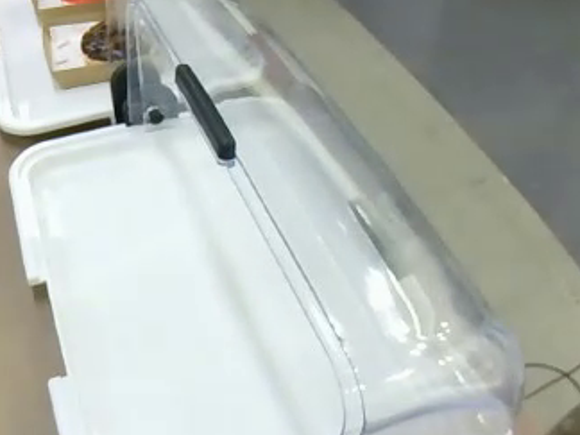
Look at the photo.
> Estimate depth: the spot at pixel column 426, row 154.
212.4 cm.
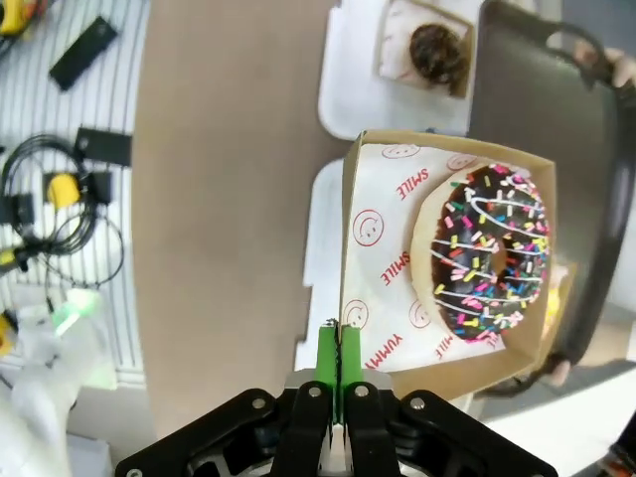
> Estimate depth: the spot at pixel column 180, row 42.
40.9 cm.
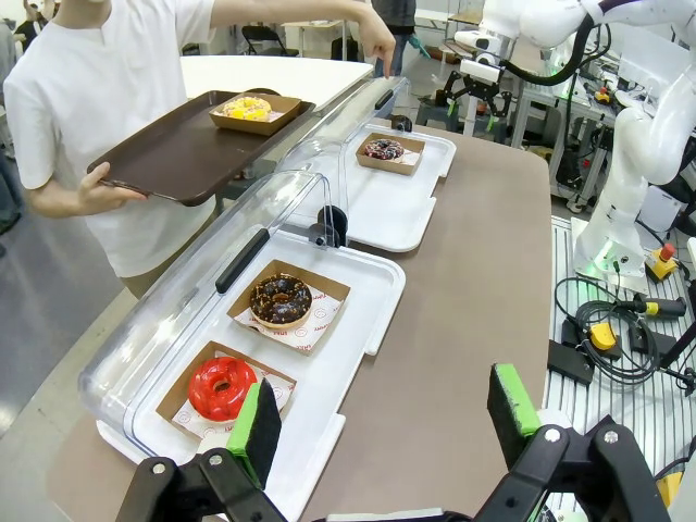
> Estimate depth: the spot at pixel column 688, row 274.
177.0 cm.
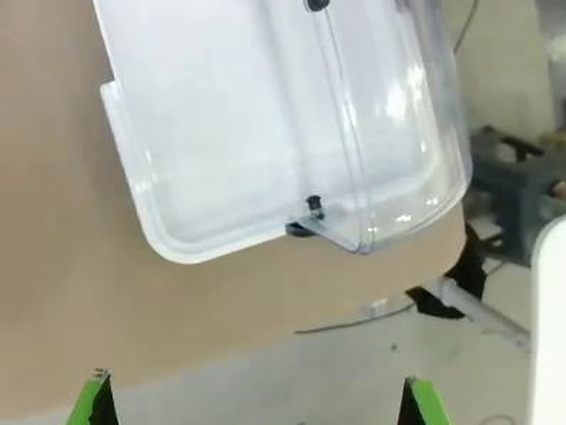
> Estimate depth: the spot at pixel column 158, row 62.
44.3 cm.
